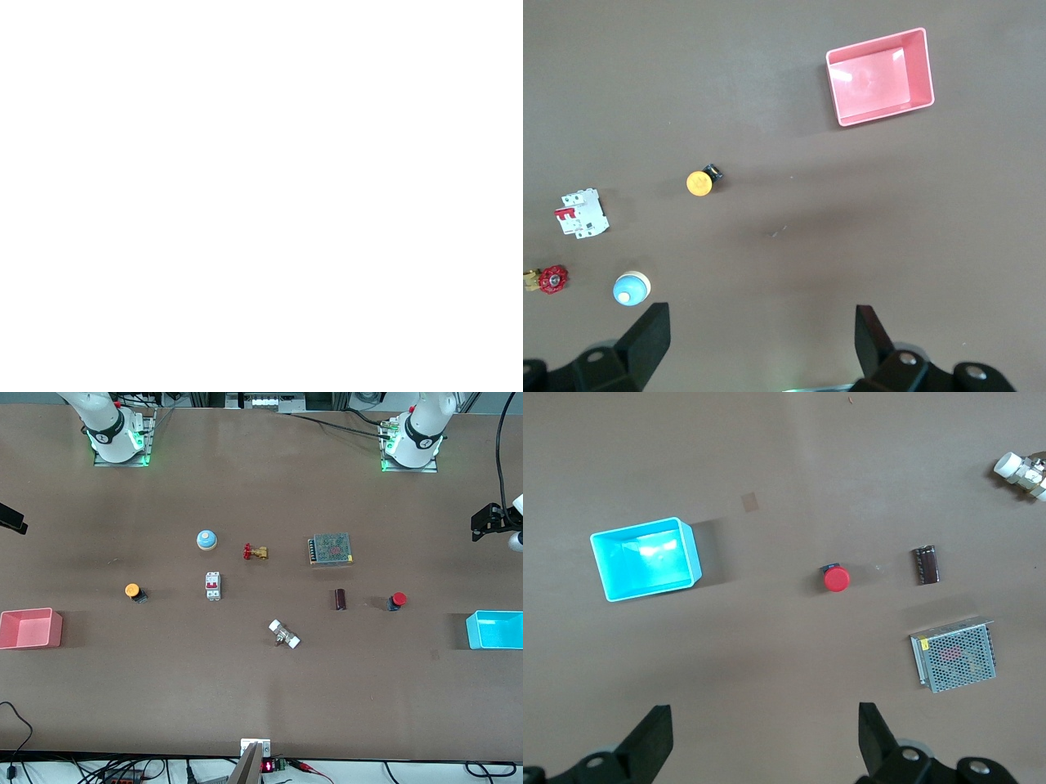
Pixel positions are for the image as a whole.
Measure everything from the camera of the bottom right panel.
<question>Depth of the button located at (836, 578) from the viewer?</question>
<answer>About 481 millimeters.</answer>
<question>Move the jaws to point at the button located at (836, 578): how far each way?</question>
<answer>Right by 84 millimeters; up by 54 millimeters.</answer>
